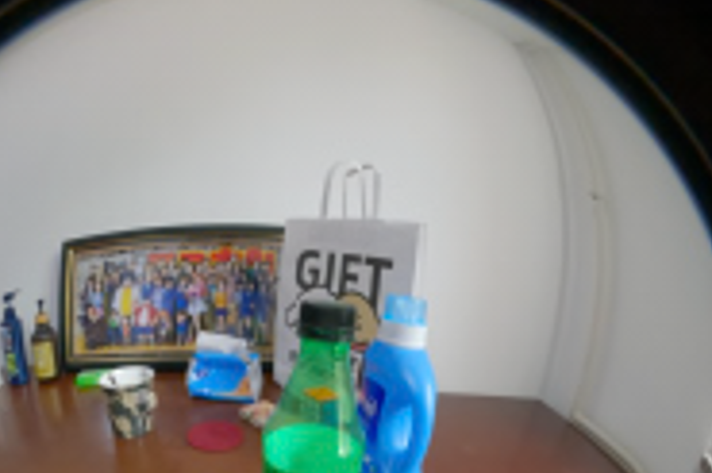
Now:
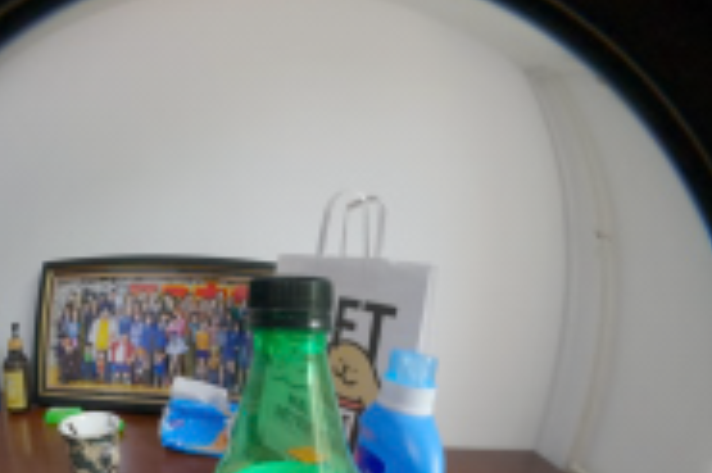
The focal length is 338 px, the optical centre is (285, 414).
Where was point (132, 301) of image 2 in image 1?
[152, 269]
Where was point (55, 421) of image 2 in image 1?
[87, 382]
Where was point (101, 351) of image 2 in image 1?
[125, 317]
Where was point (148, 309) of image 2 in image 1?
[167, 275]
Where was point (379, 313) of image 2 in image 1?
[378, 266]
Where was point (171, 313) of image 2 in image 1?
[189, 277]
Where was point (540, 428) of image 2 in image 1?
[544, 378]
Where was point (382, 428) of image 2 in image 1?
[383, 361]
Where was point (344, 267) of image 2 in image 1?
[345, 228]
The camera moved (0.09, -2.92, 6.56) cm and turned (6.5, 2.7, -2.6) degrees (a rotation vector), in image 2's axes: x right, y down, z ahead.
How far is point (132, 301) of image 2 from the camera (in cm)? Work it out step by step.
In image 1: (152, 269)
Lens distortion: too large to triangulate
Depth by eye ≈ 67.0 cm
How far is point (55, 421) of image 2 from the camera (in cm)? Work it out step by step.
In image 1: (87, 382)
Lens distortion: too large to triangulate
Depth by eye ≈ 59.1 cm
